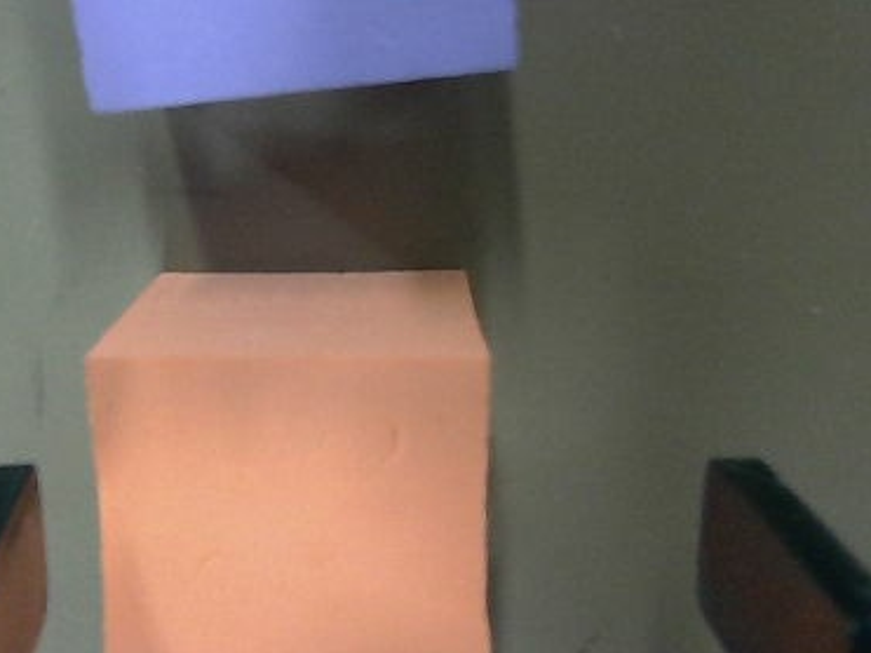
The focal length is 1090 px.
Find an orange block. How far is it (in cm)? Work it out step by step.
Location: (289, 421)
Edge pixels: (99, 494), (484, 494)
Size in the image = 484 - 99 = 385 px
Actual size ≈ 5.5 cm
Distance from the camera = focal length × actual size / size in the image = 1090 × 5.5 / 385 = 15.6 cm
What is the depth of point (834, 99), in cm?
20.5
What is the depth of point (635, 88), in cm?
20.7
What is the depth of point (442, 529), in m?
0.15
